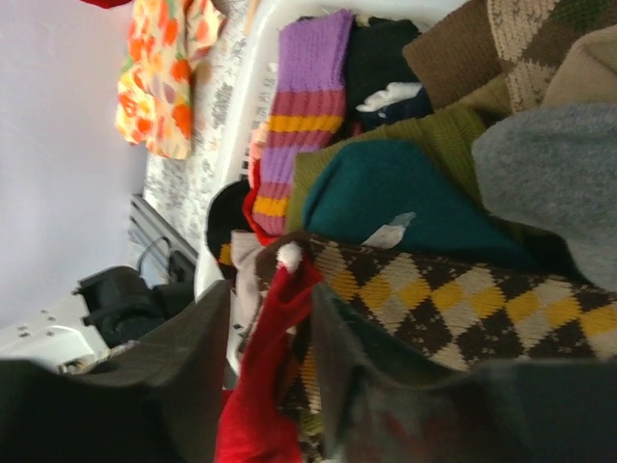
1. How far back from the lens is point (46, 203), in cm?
about 66 centimeters
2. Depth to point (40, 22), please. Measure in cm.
about 56 centimeters
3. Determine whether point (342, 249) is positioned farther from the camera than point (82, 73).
no
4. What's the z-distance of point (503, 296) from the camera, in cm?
about 17 centimeters
